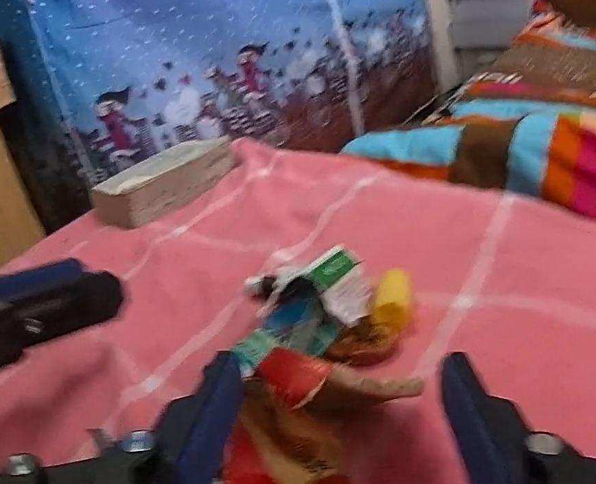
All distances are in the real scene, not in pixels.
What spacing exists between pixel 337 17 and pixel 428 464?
1.217m

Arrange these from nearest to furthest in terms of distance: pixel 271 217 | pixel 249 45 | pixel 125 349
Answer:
pixel 125 349
pixel 271 217
pixel 249 45

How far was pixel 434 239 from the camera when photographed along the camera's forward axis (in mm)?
219

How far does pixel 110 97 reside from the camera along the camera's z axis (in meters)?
0.731

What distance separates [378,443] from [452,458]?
0.024 metres

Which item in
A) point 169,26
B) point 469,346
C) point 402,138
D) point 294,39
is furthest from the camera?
point 294,39

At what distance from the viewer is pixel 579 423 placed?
105mm

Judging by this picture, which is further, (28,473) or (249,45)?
(249,45)

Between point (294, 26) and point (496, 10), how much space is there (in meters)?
1.238

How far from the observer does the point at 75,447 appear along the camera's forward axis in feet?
0.500

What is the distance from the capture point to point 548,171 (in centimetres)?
41.7

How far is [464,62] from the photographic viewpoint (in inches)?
72.28

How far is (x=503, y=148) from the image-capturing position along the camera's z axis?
0.446m

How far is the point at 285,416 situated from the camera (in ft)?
0.363

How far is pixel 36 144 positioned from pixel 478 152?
91.7 centimetres

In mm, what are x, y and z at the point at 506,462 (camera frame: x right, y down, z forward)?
(38, 41, 64)

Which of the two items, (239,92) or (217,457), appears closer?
(217,457)

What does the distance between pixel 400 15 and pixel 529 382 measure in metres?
1.528

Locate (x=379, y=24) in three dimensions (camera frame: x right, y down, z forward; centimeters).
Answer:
(25.5, -71.9, 125.4)

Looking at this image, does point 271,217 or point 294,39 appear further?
point 294,39

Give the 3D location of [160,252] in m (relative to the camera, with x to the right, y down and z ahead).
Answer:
(-0.095, 0.007, 0.284)

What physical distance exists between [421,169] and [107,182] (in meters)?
0.364

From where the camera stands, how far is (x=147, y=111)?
0.787 m
